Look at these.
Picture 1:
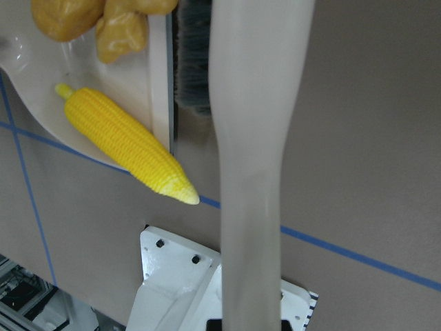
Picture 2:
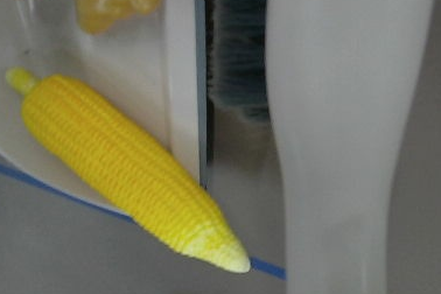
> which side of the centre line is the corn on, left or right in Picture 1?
left
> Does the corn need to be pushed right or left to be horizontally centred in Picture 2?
right
